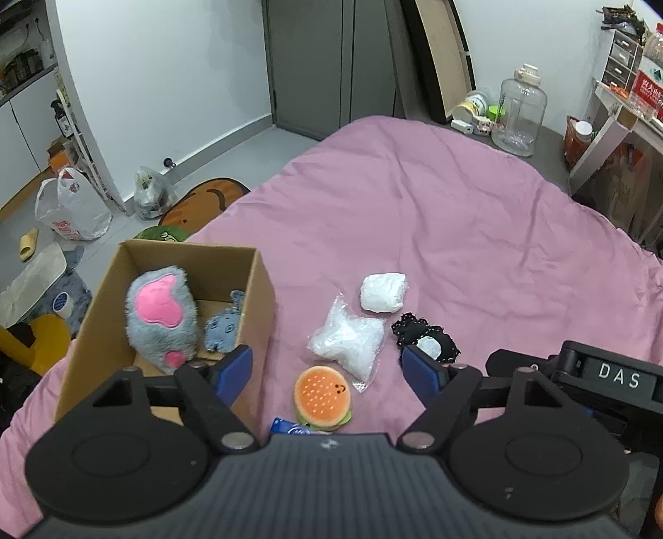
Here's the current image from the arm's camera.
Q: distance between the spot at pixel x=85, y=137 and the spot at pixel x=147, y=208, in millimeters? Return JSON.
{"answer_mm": 446}
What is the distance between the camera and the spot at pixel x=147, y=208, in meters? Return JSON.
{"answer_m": 1.041}
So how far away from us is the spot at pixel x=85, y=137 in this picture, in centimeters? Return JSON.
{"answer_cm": 86.8}
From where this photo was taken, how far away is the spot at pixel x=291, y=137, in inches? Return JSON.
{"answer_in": 57.3}
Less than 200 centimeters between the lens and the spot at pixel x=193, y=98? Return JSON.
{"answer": true}
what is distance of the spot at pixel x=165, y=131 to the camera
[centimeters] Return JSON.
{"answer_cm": 106.3}
